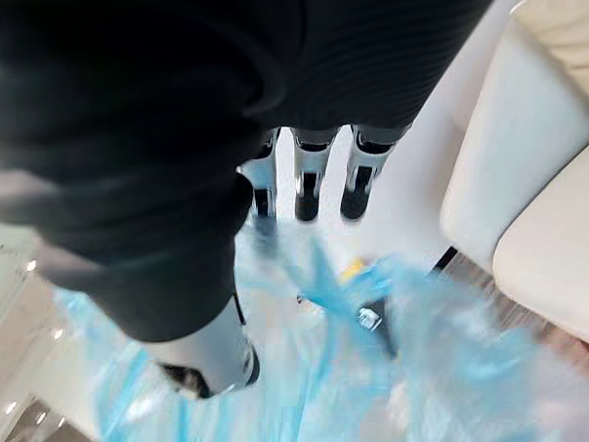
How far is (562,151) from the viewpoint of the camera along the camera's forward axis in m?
0.621

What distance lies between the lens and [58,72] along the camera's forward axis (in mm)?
46

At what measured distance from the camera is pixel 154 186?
0.210 feet

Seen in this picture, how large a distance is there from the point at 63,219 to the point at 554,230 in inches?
27.05

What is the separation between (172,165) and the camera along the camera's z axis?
6.3cm

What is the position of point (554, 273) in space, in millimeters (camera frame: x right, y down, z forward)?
(429, 87, 490)

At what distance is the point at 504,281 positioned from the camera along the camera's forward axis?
59.6 cm

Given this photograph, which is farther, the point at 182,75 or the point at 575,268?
the point at 575,268

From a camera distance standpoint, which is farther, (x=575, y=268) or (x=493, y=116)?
(x=493, y=116)

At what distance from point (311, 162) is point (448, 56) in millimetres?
83

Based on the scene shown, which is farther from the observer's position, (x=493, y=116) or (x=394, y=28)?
(x=493, y=116)

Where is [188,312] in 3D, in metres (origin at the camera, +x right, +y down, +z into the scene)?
(-0.038, 0.032, 0.102)

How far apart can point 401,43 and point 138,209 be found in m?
0.078

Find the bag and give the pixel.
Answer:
[376,376]

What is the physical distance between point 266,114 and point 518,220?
2.338ft

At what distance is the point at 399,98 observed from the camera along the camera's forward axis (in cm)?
9.9

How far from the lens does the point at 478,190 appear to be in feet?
2.393

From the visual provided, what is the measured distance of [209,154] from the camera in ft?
0.220
